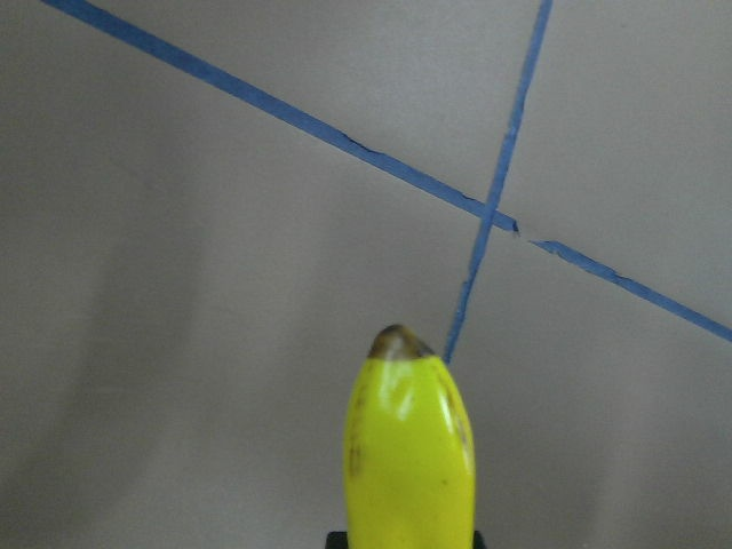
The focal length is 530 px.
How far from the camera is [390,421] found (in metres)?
0.12

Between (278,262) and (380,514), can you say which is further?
(278,262)

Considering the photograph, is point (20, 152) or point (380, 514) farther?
point (20, 152)

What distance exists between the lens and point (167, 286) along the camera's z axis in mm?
273

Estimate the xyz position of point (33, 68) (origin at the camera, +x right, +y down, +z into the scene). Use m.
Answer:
(-0.155, -0.098, 0.246)

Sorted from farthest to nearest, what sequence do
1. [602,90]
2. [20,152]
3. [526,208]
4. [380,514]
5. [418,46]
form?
[602,90], [526,208], [418,46], [20,152], [380,514]

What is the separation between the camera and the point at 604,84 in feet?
1.31

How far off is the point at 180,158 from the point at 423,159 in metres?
0.15

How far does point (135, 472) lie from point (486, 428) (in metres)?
0.22

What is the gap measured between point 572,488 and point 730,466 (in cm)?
19.0

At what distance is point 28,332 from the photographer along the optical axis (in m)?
0.25

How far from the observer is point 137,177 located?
266 millimetres

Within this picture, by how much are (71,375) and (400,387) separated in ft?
0.66

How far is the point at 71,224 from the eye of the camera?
0.835ft

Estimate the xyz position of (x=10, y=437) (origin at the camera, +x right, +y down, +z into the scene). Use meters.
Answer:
(-0.165, 0.074, 0.246)

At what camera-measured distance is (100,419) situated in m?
0.26

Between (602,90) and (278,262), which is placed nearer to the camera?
(278,262)

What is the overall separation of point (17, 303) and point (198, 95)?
0.13 m

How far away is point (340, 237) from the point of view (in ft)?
1.02

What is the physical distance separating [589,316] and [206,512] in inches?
11.53

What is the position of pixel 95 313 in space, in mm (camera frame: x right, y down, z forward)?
(-132, 18, 260)

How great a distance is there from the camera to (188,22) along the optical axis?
0.28 metres

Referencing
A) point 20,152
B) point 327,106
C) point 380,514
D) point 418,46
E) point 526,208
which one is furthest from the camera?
point 526,208
